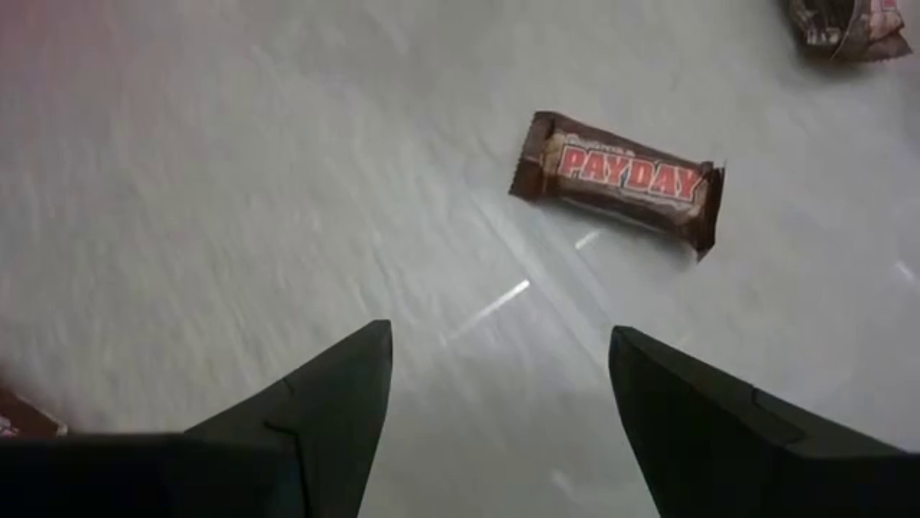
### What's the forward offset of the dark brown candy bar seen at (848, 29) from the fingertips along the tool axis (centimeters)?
13.0 cm

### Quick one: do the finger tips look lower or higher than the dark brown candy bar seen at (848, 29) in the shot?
Lower

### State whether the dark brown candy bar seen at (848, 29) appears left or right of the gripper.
Right

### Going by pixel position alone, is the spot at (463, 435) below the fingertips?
Yes

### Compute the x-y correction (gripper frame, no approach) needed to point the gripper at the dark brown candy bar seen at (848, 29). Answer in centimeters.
15.9 cm to the right and 8.0 cm up

